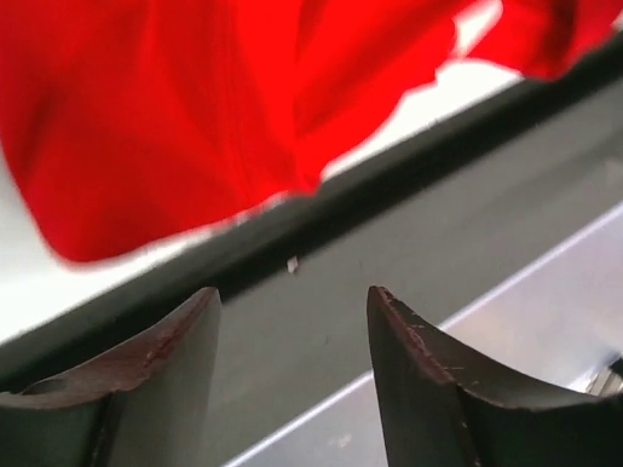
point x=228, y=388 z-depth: 234 millimeters.
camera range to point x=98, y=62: 116 millimeters.
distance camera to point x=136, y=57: 119 millimeters.
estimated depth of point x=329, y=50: 142 millimeters.
